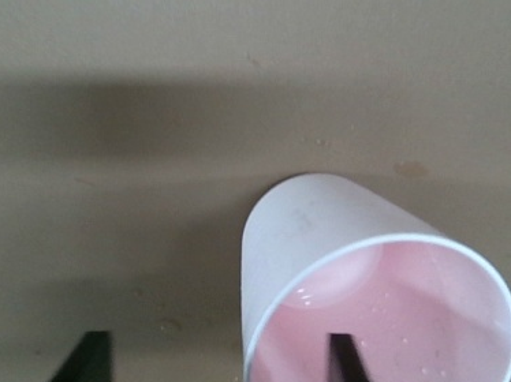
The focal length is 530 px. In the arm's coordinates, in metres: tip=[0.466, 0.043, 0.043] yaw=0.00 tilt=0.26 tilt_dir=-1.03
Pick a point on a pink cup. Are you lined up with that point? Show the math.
Pink cup: at (432, 304)
Where the gripper would land: (209, 272)
Offset right in the image ≈ 0.074 m
Offset up in the image ≈ 0.005 m (measured in the arm's xy plane; from this camera angle, the point appears below the landing spot)
Image right, in the arm's axes = (cos(yaw), sin(yaw)) = (cos(0.00), sin(0.00)) = (1.000, 0.000)
Image up, in the arm's axes = (-sin(yaw), cos(yaw)) = (0.000, 1.000)
Move = offset right × image right + offset up × image up = 0.074 × (1.000, 0.000) + 0.005 × (0.000, 1.000) = (0.074, 0.005) m
New position = tip + move = (0.466, 0.043) + (0.074, 0.005) = (0.540, 0.048) m
Length of the move = √(0.074² + 0.005²) = 0.074 m
Lined up (within 0.02 m)? 0.074 ≥ 0.02, so no
